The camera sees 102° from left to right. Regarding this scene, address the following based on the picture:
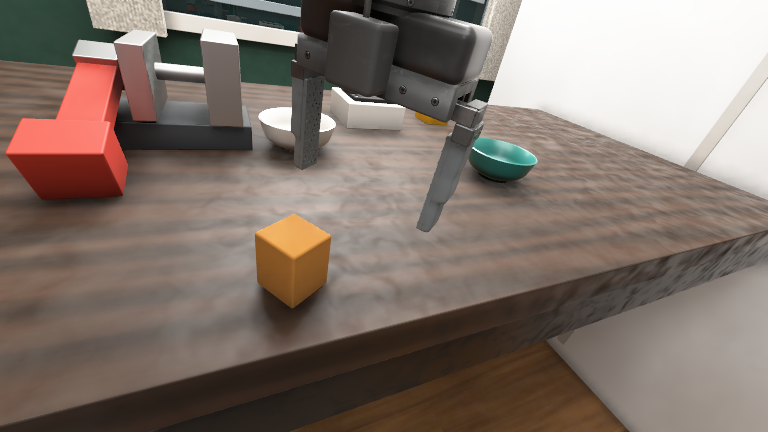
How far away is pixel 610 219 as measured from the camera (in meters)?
0.465

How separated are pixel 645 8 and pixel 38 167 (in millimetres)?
1290

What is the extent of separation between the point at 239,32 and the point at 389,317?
48.88 inches

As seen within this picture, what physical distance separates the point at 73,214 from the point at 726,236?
2.721ft

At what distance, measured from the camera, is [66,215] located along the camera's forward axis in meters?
0.274

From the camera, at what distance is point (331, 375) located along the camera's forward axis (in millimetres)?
239

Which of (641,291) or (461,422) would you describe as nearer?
(641,291)

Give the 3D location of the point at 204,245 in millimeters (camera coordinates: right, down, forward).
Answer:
(-155, 26, 273)

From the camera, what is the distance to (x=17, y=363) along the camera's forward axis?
0.172 meters

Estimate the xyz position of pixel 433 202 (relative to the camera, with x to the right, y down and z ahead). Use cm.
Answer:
(3.4, -0.9, 22.0)

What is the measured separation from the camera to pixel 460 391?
3.310 ft

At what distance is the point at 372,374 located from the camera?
0.936 feet

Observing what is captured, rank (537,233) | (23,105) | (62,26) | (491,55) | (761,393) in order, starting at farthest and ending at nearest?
(491,55), (62,26), (761,393), (23,105), (537,233)

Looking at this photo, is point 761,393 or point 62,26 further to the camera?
point 62,26

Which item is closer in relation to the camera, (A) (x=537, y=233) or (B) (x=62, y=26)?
(A) (x=537, y=233)

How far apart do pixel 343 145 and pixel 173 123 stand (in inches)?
9.32

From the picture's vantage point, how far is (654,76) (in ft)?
2.832

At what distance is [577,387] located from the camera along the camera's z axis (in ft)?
3.593

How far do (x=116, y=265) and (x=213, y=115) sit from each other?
0.761ft

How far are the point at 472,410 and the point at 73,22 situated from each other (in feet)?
5.574

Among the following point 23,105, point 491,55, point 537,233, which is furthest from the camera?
point 491,55

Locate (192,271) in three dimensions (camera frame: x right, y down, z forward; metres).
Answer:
(-0.150, 0.043, 0.246)

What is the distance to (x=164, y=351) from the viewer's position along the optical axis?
191 millimetres
